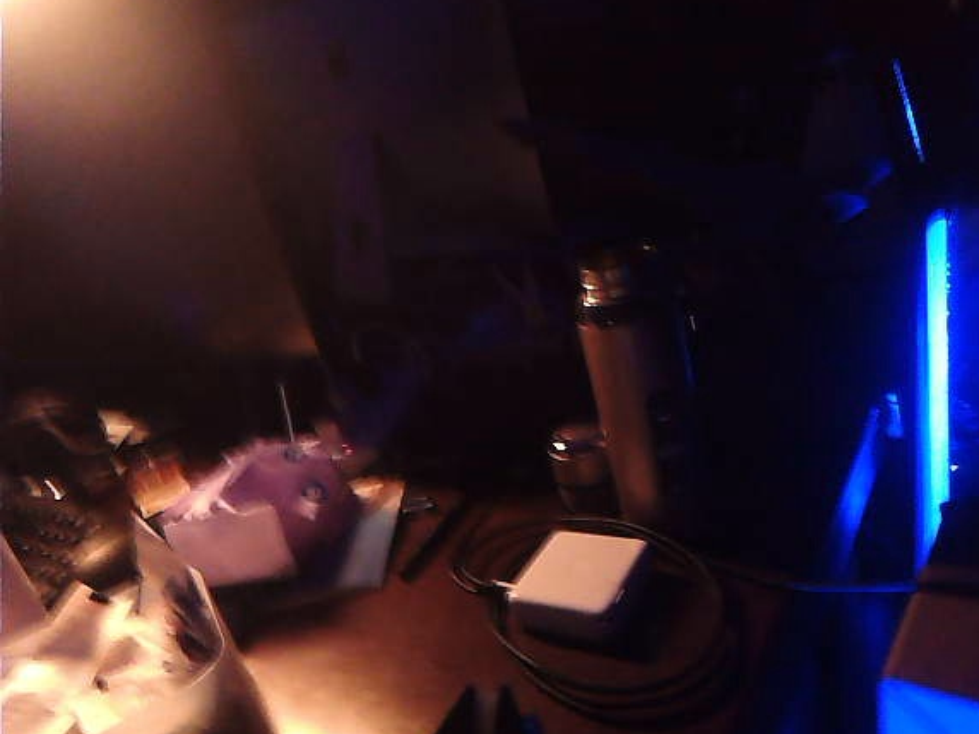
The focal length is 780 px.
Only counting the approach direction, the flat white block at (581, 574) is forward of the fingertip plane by 13 in.
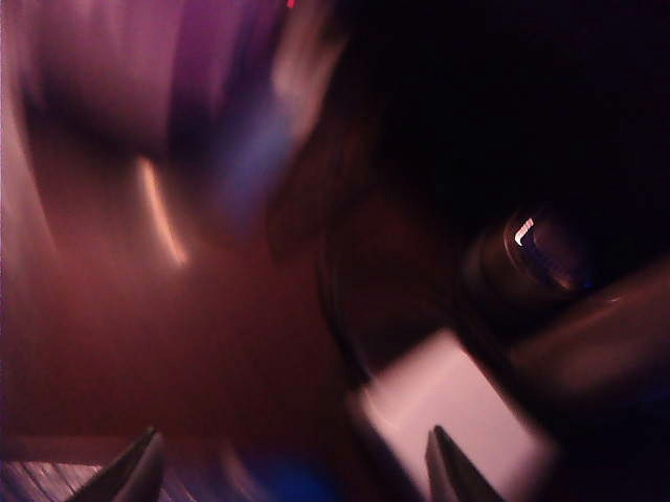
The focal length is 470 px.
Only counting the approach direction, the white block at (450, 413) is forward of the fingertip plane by 5 in.
